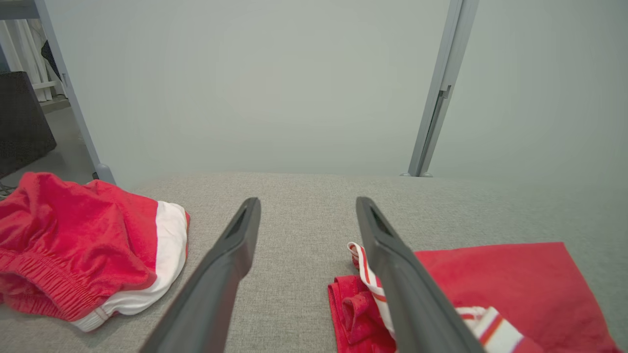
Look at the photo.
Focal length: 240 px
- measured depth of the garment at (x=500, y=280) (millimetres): 187
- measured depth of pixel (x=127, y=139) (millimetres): 704
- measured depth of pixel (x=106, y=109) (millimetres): 660
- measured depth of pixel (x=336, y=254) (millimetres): 256
